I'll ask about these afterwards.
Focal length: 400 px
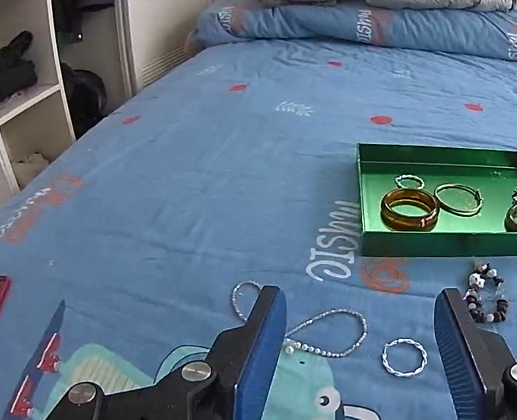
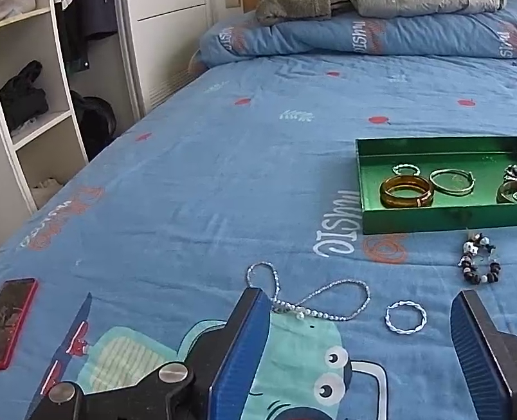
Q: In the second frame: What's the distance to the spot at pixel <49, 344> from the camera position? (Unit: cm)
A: 42.1
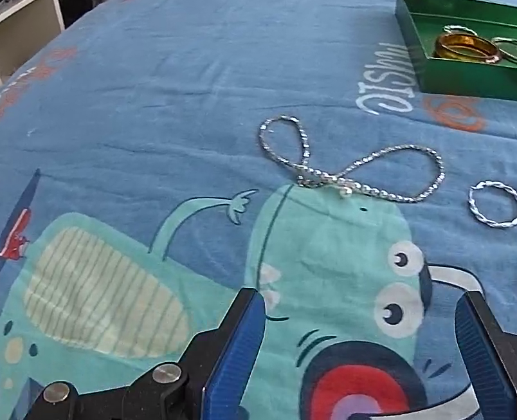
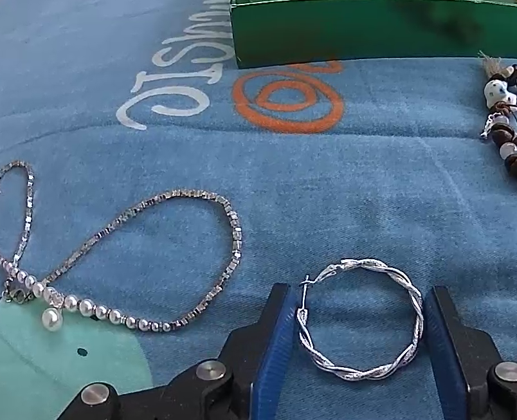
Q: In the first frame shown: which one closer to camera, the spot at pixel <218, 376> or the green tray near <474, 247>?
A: spot at pixel <218, 376>
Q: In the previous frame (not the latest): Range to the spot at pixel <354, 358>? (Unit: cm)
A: 18.8
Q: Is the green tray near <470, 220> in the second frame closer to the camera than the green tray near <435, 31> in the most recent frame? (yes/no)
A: no
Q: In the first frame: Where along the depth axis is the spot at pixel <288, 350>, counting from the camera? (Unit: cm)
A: 34.3
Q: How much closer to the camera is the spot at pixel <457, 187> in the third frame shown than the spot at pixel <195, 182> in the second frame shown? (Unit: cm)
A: 42.8
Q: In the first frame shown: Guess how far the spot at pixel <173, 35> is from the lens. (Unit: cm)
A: 166.6
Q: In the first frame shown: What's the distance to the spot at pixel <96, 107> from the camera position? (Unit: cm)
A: 150.7
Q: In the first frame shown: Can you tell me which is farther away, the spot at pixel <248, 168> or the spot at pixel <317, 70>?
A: spot at pixel <317, 70>
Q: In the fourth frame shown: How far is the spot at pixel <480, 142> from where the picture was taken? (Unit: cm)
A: 14.2
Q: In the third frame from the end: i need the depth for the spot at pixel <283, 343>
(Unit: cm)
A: 36.5
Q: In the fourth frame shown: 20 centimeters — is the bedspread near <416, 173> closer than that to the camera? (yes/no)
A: yes
